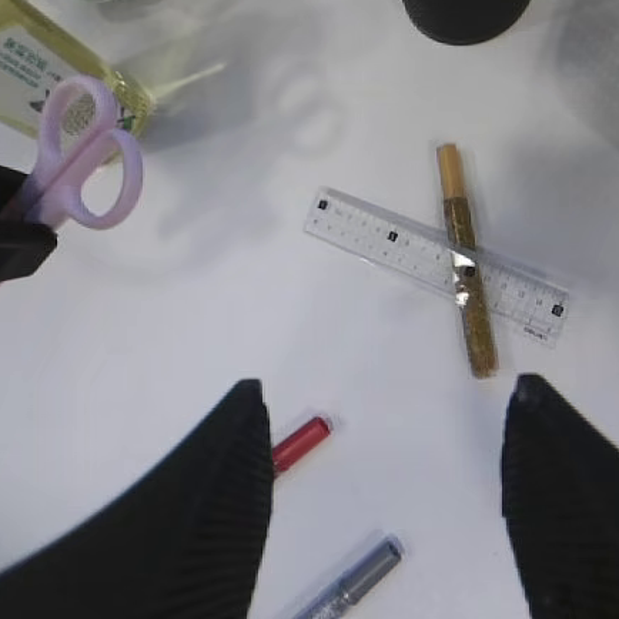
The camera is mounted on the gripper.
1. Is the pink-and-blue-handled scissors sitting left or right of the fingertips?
left
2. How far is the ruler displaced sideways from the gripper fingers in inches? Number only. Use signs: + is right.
0.3
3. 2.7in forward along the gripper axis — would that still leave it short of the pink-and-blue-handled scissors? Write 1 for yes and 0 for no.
1
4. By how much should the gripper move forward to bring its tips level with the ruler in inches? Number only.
10.4
